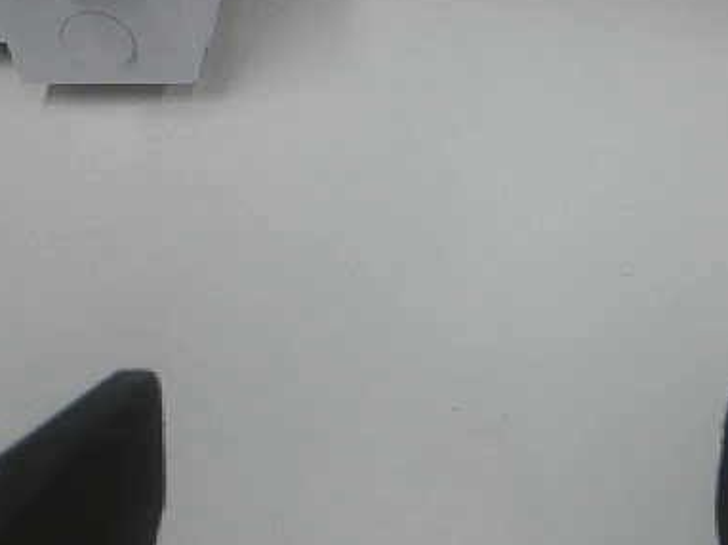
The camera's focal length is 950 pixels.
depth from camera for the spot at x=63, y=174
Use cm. 48.4 cm.
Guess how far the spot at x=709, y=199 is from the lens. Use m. It's roughly 0.458 m from the lens.
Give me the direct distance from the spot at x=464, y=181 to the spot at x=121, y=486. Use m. Around 0.379 m.
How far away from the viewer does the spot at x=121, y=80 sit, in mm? Looks like 503 mm.
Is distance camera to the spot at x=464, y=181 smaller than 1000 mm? yes
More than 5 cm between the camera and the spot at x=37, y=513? yes
